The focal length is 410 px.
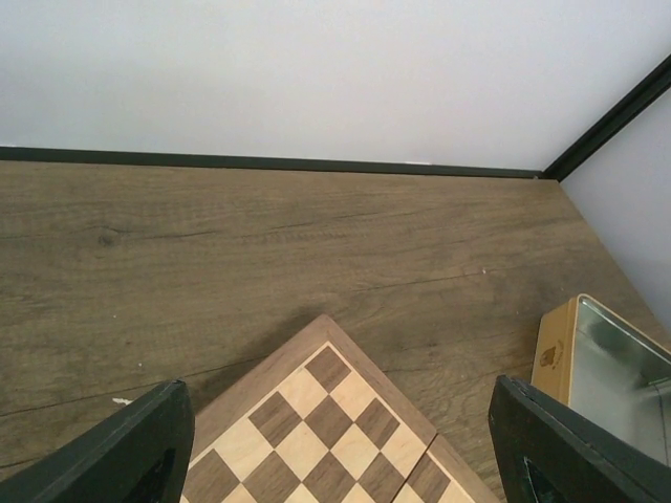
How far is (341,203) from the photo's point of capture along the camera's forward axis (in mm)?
503

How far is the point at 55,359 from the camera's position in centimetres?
29.6

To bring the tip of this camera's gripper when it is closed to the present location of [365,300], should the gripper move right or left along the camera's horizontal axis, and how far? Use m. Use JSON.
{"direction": "right", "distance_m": 0.026}

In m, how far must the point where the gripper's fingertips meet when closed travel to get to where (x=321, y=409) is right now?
0.247

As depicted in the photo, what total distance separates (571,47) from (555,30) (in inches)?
2.06

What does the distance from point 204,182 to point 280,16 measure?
0.593 feet

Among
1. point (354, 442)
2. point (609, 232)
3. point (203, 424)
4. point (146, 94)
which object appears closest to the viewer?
point (203, 424)

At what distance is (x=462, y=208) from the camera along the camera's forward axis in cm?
59.4

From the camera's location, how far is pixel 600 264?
25.62 inches

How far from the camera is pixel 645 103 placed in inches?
25.90

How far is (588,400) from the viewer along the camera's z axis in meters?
0.474

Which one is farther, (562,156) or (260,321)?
(562,156)

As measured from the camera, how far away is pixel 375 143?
22.50 inches

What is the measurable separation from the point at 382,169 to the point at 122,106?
1.119 feet

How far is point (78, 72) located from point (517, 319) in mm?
532

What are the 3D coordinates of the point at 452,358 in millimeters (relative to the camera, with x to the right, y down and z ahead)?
(120, 110, 435)

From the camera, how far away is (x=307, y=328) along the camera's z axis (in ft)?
1.188

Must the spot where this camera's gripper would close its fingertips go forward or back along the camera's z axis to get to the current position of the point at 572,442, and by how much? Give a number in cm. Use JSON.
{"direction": "back", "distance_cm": 3.2}

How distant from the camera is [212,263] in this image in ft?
1.281

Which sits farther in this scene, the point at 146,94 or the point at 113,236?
the point at 146,94

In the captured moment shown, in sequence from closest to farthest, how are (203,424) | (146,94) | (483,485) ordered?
(203,424) → (483,485) → (146,94)

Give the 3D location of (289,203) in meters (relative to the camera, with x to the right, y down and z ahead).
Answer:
(-0.057, -0.059, 0.471)

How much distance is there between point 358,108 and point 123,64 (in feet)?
0.849

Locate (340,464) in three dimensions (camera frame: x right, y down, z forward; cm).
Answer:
(0.0, 15.8, 30.7)

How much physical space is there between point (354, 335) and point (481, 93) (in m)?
0.380

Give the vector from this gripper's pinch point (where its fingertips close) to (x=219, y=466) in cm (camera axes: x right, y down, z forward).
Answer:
(-8.2, 10.9, 18.1)
